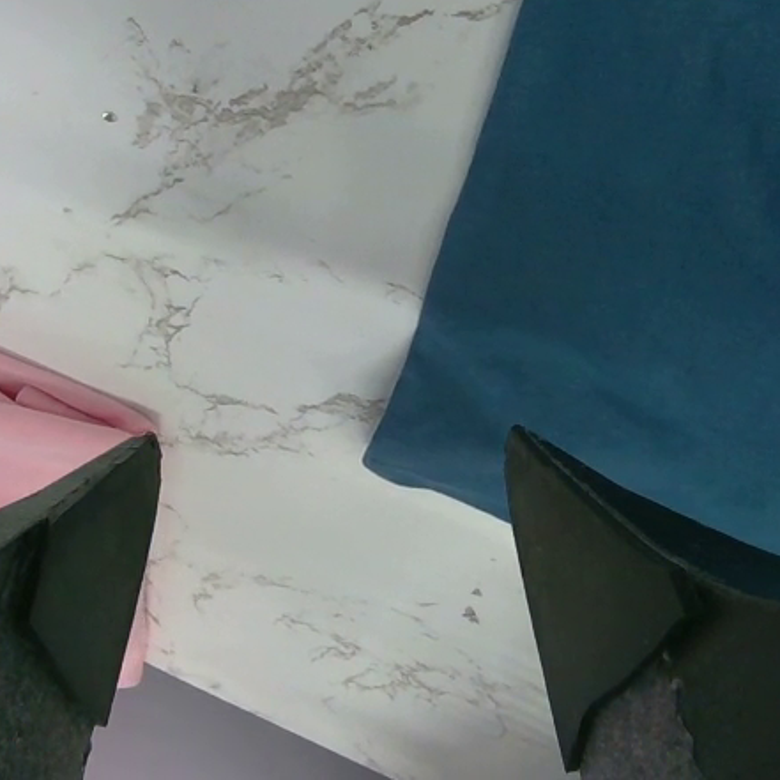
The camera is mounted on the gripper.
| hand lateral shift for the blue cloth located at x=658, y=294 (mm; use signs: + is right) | 77 |
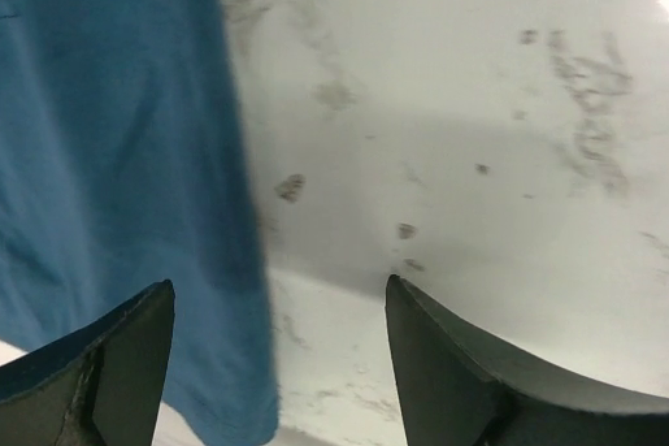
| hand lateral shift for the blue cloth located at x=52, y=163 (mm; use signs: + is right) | -77 |
